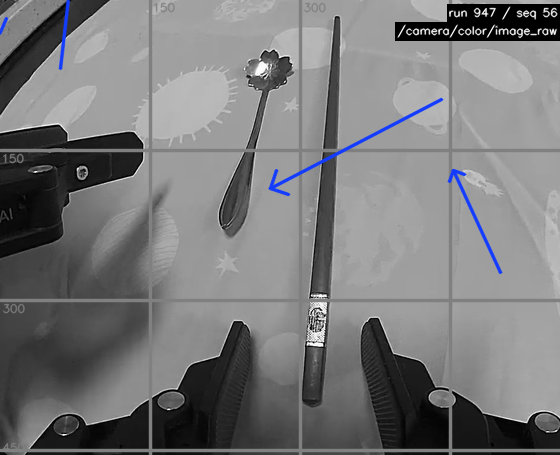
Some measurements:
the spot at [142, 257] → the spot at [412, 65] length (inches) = 7.1
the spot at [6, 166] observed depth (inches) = 2.9
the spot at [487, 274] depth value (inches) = 4.9
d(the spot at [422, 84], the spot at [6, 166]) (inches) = 7.7
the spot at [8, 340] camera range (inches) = 5.8
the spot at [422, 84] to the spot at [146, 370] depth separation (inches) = 1.9
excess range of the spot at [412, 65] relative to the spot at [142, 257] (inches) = 1.3
